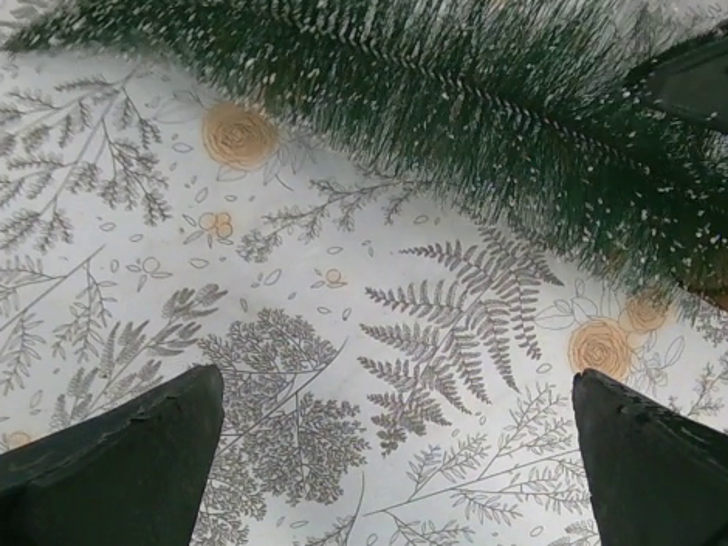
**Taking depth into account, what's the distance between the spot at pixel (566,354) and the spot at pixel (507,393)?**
about 4.2 cm

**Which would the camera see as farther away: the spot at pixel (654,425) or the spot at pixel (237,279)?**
the spot at pixel (237,279)

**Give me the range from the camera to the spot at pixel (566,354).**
about 33.9 cm

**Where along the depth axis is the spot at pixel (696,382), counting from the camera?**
about 34.5 cm

